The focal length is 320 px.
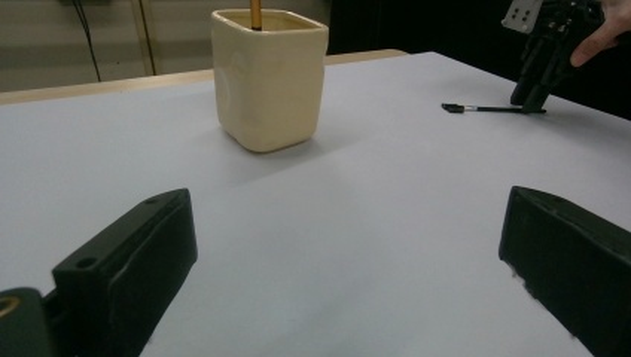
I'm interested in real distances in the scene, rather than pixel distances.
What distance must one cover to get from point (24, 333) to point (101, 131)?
1.045 ft

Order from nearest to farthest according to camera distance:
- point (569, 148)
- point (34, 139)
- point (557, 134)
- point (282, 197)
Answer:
point (282, 197), point (34, 139), point (569, 148), point (557, 134)

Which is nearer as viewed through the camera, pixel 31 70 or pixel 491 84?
pixel 491 84

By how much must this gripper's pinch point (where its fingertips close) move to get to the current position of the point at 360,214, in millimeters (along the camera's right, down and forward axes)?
(25, 21, 140)

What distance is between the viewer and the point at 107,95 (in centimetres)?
37.0

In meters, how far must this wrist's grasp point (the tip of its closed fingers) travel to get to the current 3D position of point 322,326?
0.097

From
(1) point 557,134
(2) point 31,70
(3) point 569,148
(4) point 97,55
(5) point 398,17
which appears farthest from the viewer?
(5) point 398,17

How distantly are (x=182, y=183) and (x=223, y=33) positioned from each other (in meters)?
0.126

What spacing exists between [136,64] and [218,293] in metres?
1.429

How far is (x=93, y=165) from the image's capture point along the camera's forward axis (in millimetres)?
268

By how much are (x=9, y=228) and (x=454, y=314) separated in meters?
0.286

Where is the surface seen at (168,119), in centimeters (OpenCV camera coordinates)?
(-15.7, -6.2, 34.2)

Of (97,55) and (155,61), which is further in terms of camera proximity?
(155,61)

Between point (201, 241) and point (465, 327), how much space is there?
0.171m

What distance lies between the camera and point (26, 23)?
3.443ft

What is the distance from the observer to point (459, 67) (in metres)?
0.614

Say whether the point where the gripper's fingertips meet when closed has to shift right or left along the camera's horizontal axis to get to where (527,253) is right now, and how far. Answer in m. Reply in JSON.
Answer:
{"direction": "right", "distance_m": 0.042}

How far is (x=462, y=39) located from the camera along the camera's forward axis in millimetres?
1147

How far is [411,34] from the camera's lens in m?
1.333

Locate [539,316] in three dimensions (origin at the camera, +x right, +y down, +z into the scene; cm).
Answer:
(13.7, 8.4, 19.6)

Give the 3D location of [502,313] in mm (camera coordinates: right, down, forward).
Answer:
(113, 82, 195)

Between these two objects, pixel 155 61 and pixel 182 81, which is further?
pixel 155 61

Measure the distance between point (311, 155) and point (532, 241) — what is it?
9.78 inches

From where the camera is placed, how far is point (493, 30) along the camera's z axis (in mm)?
1046

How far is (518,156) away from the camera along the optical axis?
0.358 m

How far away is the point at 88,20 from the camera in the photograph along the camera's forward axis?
114.4 centimetres

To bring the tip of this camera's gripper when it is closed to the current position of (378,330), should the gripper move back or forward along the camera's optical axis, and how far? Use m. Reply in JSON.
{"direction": "forward", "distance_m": 0.064}
